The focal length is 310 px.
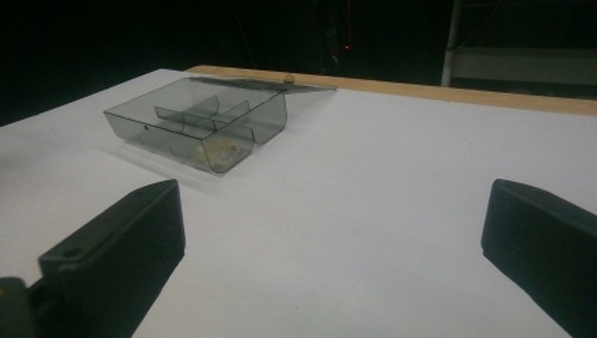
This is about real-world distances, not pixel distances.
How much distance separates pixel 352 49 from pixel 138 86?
1.68 metres

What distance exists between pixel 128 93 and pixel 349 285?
562 mm

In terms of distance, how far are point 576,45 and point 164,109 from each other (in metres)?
2.04

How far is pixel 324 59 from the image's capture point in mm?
1899

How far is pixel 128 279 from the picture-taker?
0.06 meters

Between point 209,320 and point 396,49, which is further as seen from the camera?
point 396,49

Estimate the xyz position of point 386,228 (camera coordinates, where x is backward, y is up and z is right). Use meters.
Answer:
(-0.219, -0.043, 0.063)

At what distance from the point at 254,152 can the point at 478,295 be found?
9.31 inches

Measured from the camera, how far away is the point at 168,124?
1.335ft

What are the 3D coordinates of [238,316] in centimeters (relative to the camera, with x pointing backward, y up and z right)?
(-17.7, -8.5, -3.4)

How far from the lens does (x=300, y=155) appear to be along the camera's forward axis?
31.7 cm

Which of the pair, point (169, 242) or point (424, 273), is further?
point (424, 273)

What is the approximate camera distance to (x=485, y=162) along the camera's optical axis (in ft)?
0.89

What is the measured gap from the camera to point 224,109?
0.42m

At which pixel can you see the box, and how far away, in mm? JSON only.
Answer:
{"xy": [200, 123], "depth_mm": 370}

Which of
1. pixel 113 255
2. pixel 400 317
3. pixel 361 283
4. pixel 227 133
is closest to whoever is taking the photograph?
pixel 113 255

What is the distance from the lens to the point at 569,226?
6.1 centimetres

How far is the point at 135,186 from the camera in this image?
0.30m
